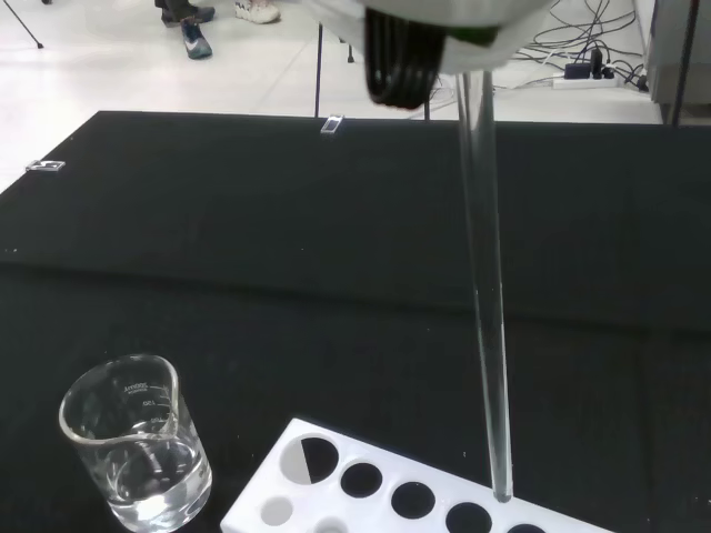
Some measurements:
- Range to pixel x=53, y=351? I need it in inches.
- 22.8 in.
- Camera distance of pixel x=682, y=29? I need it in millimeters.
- 2281 mm.
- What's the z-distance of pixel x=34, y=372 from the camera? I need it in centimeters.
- 56.0 cm.
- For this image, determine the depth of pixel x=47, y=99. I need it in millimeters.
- 2904 mm.
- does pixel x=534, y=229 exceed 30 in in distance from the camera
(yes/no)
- No.
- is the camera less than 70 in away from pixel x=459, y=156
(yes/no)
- Yes.
